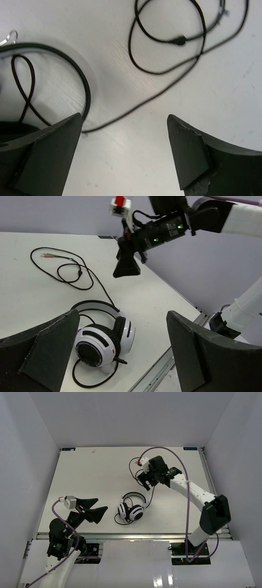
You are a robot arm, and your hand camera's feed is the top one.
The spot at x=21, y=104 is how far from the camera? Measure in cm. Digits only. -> 26.7
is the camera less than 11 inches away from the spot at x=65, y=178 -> Yes
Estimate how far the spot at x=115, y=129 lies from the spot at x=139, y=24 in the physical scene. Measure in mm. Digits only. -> 189
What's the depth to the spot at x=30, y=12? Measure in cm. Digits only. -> 24.3
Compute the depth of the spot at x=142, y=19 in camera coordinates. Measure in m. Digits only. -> 0.268
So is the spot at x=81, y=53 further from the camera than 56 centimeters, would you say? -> No
